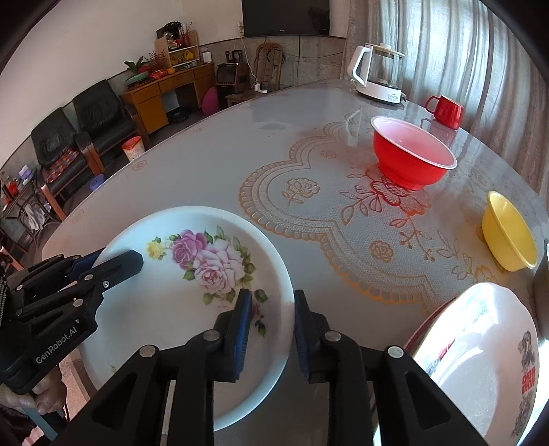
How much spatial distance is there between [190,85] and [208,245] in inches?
115.37

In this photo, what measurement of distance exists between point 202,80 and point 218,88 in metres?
0.312

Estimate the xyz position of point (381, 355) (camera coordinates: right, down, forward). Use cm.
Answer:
(4.4, 4.6, 6.5)

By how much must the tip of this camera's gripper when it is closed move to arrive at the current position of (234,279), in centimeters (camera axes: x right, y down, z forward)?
(-2.4, -1.0, 0.9)

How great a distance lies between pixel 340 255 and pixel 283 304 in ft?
0.235

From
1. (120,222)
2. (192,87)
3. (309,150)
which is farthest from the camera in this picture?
(192,87)

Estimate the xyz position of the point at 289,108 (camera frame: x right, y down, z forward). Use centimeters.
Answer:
(3.8, -25.3, 34.9)

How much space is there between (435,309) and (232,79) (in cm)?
261.9

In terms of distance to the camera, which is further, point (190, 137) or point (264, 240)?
point (190, 137)

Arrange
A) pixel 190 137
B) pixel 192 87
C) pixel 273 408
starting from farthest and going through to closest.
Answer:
pixel 192 87, pixel 190 137, pixel 273 408

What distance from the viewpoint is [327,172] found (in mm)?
218

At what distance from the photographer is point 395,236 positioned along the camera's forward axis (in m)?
0.163

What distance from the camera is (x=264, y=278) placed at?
4.89 inches

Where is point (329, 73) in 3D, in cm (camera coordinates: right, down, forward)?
(54.4, -151.2, 142.5)

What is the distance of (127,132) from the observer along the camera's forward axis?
172.5 cm

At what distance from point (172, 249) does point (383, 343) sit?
16.6cm

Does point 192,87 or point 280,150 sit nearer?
point 280,150

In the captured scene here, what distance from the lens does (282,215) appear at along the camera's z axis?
0.591ft

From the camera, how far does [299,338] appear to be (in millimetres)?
82

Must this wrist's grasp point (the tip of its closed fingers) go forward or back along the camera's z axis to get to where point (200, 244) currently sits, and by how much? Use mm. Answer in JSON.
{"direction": "forward", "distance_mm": 20}

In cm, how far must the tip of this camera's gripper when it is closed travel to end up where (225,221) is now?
5.9

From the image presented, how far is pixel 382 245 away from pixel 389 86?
0.511 meters

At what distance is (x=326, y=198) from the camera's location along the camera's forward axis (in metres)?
0.192

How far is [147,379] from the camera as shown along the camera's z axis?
4.7cm

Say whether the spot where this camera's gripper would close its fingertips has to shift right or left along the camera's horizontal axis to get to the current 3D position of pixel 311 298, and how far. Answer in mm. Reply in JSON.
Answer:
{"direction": "right", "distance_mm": 27}

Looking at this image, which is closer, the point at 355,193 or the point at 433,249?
the point at 433,249

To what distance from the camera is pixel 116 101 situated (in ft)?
5.087
